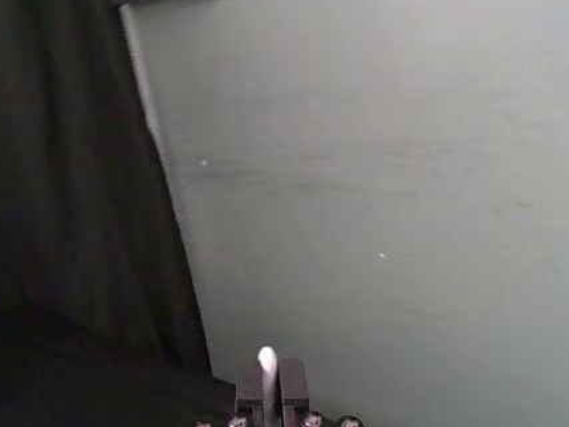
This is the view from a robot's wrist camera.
<question>Q: distance between the spot at 110,45 and the spot at 322,247?
(A) 0.503 m
(B) 1.917 m
(C) 0.982 m
(D) 3.743 m</question>
<answer>A</answer>
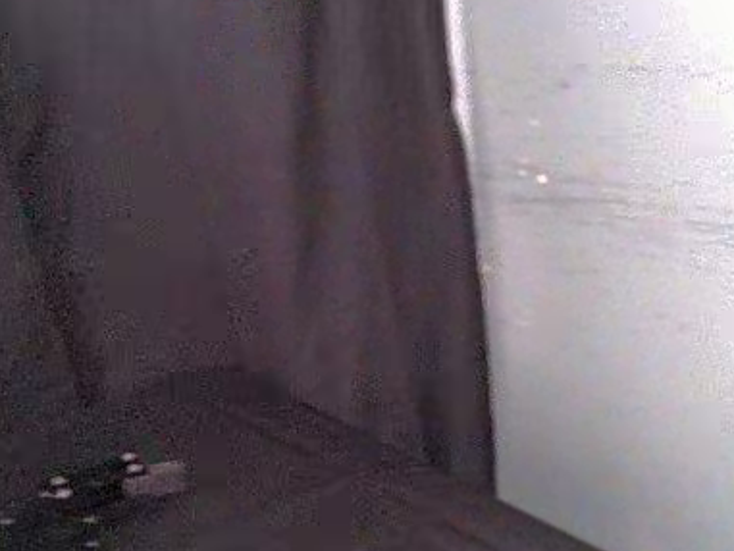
<question>Q: distance between the spot at 116,320 and the spot at 467,2?
(A) 0.530 m
(B) 0.306 m</question>
<answer>A</answer>
